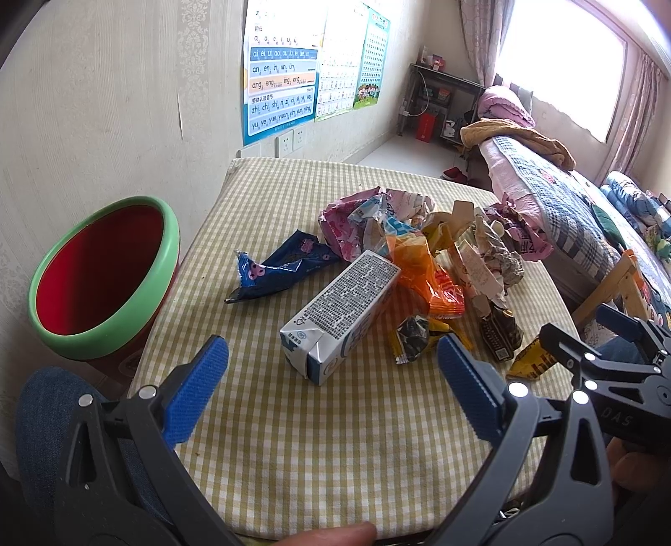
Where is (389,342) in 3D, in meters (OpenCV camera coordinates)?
(0.050, 0.064, 0.228)

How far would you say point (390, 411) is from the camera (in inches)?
7.25

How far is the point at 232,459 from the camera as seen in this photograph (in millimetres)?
142

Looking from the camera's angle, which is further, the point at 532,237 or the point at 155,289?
the point at 532,237

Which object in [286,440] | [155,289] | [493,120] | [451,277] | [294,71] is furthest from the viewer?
[493,120]

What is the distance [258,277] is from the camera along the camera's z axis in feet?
0.67

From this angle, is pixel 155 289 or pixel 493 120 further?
pixel 493 120

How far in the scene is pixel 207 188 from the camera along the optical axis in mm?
583

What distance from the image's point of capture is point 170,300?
22.1 cm

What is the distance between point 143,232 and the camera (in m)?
0.31

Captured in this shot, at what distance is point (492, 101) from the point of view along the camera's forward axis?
1.42 meters

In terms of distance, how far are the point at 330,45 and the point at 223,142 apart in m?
0.59

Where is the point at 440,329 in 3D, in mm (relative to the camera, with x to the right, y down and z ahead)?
(87, 47, 198)

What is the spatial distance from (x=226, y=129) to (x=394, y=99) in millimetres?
1701

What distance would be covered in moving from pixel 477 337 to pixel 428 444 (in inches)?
5.01

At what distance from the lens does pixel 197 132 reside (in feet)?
1.51

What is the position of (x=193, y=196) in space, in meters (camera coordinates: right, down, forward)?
(-0.351, -0.186, 0.550)

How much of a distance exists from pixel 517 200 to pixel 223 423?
710 millimetres

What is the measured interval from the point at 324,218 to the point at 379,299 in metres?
0.11

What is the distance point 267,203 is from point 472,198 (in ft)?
1.28

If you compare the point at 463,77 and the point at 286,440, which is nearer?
the point at 286,440

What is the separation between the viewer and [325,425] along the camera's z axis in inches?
6.83

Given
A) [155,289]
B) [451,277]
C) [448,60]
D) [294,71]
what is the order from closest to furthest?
[155,289]
[451,277]
[294,71]
[448,60]
